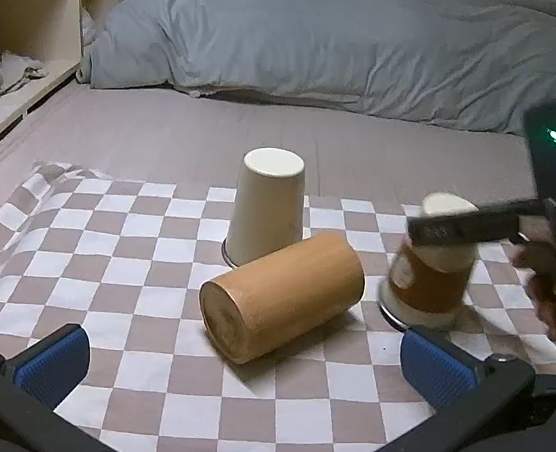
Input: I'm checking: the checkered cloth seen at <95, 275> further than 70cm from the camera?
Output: no
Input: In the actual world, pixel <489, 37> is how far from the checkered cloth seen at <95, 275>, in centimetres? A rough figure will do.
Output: 119
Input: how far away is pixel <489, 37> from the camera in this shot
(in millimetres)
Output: 1142
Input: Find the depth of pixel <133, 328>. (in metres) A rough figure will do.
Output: 0.37
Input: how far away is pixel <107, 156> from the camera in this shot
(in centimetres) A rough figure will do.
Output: 74
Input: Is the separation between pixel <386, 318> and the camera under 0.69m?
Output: yes
